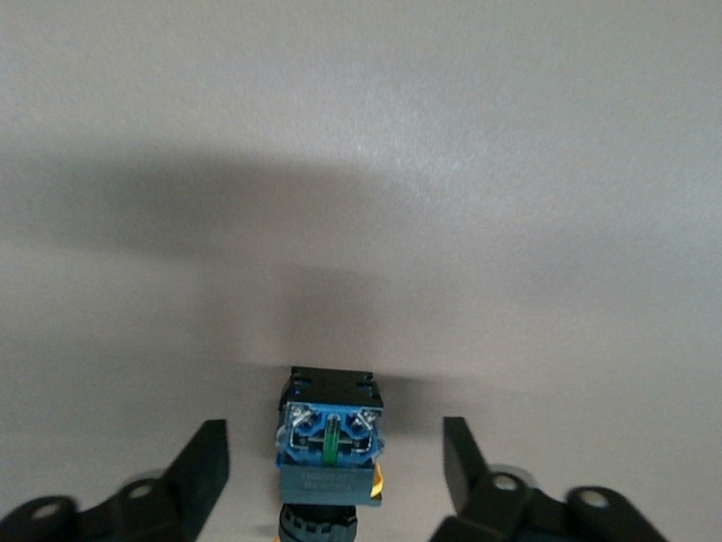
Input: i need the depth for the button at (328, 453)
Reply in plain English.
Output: The depth at the button at (328, 453) is 0.143m.
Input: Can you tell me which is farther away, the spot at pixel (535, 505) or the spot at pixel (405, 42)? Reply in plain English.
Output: Of the two, the spot at pixel (535, 505) and the spot at pixel (405, 42), the farther is the spot at pixel (405, 42).
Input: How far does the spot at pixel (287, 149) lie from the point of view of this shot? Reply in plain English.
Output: The distance from the camera to the spot at pixel (287, 149) is 0.146m.
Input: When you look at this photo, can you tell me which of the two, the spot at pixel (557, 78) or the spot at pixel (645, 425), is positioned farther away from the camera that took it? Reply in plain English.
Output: Of the spot at pixel (557, 78) and the spot at pixel (645, 425), the one farther from the camera is the spot at pixel (645, 425).
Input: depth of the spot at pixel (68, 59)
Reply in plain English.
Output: The depth of the spot at pixel (68, 59) is 0.133m.
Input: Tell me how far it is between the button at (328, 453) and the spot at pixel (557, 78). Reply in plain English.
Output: The Euclidean distance from the button at (328, 453) to the spot at pixel (557, 78) measures 0.149m.
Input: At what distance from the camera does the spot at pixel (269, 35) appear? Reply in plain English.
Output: The distance from the camera to the spot at pixel (269, 35) is 0.138m.
